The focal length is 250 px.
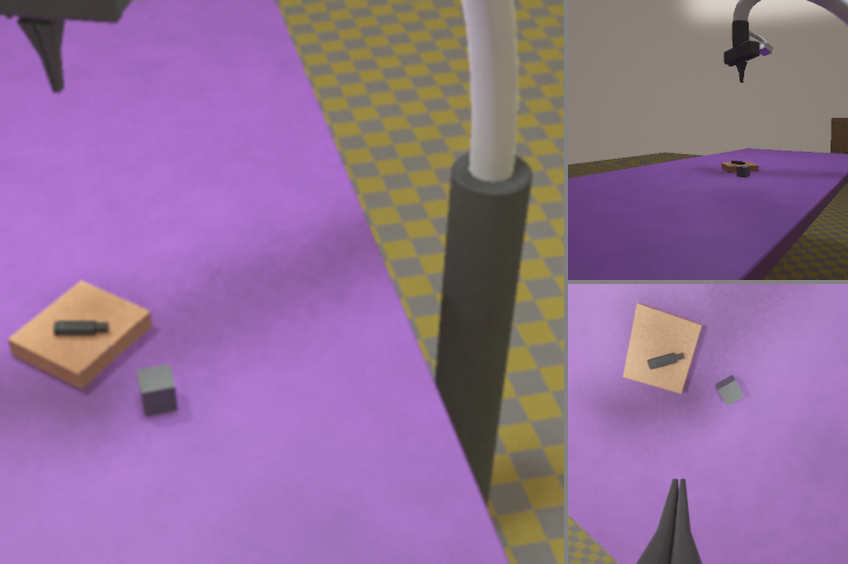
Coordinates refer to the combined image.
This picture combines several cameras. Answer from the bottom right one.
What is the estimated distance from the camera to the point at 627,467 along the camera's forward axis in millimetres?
459

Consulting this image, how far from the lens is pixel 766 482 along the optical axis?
498mm

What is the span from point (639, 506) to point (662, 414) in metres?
0.211

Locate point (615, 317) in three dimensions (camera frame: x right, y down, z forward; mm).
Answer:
(-129, -149, 347)

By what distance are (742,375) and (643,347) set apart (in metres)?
0.155

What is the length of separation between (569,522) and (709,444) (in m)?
1.218

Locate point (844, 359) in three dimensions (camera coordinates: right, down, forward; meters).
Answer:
(0.213, -0.101, 0.399)

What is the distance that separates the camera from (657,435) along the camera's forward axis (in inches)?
17.10

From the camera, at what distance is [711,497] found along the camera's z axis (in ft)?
1.657

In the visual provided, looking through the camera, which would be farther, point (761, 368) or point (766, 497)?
point (766, 497)

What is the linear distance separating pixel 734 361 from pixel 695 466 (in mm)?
203

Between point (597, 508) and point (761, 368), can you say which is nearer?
point (761, 368)

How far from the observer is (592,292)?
13.08 inches

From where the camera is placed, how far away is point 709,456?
46.2 cm

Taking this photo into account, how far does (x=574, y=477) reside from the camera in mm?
460

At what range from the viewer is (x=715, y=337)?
370 mm
